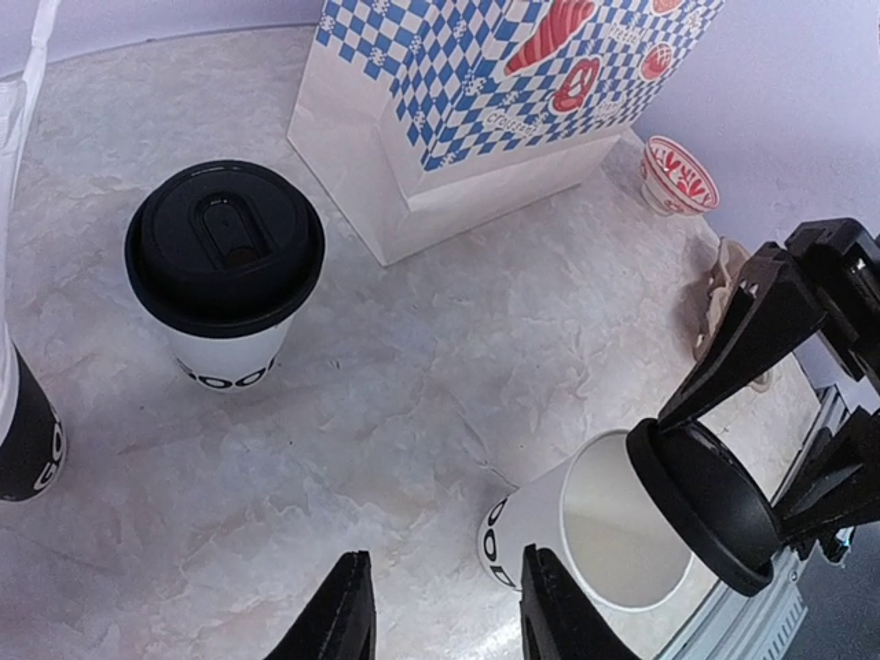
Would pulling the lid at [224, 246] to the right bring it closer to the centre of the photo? yes
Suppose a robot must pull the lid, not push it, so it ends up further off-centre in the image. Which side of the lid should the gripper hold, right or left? left
